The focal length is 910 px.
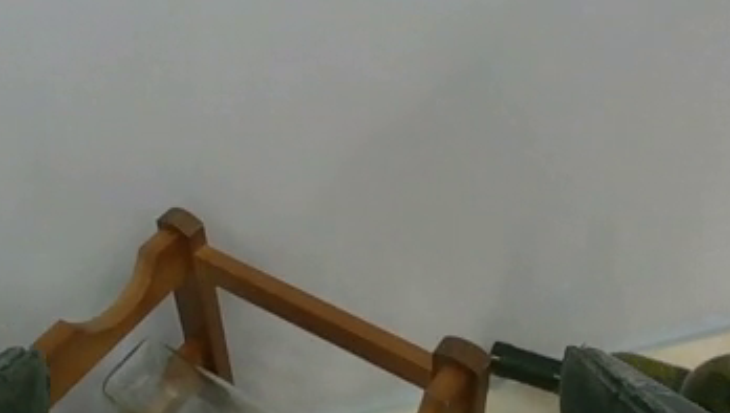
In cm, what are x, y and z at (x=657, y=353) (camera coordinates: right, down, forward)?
(26.5, 13.5, 84.1)

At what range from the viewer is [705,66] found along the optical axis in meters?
0.657

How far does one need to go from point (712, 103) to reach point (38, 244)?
1.600 feet

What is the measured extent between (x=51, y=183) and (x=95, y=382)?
0.151m

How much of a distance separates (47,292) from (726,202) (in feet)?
1.766

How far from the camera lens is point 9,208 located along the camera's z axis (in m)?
0.566

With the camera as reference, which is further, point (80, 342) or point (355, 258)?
point (355, 258)

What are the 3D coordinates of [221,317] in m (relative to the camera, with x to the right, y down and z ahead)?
(-0.103, 0.080, 0.641)

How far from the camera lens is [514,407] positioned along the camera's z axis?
0.790m

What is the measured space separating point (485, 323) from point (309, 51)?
32.2 centimetres

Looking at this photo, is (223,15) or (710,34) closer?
(223,15)

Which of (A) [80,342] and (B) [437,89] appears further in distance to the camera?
(B) [437,89]

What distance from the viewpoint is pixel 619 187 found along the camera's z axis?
2.336 ft

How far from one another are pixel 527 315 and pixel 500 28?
0.956ft

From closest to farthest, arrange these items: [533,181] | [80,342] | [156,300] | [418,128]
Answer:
[80,342] < [156,300] < [418,128] < [533,181]

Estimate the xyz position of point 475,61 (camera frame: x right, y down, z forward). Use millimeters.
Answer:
(70, -93, 599)

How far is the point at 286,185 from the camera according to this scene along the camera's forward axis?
0.620 meters

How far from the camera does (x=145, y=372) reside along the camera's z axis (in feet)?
2.007

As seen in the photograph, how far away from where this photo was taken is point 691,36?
63.6 centimetres

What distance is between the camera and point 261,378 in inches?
29.46

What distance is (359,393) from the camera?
786 millimetres

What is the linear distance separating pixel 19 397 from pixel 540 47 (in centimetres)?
51.8

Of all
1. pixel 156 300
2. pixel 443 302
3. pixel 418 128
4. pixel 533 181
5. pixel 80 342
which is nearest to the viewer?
pixel 80 342
